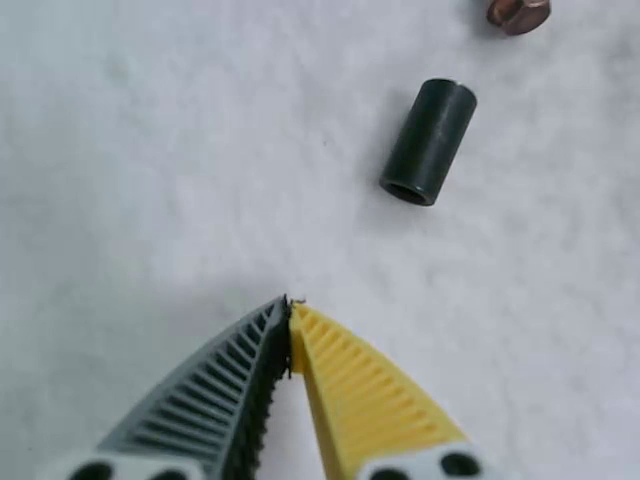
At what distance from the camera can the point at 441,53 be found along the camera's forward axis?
0.478ft

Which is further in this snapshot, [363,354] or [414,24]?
[414,24]

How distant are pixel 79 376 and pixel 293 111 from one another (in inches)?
4.26

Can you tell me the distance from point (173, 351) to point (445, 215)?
94mm

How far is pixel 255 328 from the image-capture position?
112mm

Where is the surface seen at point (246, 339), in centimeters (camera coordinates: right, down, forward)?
(-1.8, 2.4, 10.8)

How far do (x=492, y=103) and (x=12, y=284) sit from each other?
16.5cm

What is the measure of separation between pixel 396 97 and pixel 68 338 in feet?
0.43

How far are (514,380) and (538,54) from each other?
100 mm

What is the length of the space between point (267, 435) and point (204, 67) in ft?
0.39

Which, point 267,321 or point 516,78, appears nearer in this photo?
point 267,321

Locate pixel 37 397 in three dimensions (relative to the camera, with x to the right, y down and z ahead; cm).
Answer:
(-9.0, 4.9, 14.3)

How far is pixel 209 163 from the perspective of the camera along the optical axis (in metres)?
0.15

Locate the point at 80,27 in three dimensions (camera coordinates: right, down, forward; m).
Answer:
(-0.085, -0.075, 0.159)

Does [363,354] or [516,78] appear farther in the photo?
[516,78]

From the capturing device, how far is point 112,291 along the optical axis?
0.14 m

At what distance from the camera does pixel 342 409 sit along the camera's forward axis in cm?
8.9

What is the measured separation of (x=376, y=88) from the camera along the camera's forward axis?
0.480 feet

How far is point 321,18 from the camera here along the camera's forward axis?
15.1cm

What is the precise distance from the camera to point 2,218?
152 mm

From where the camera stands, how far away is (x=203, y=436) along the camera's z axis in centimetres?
8.1
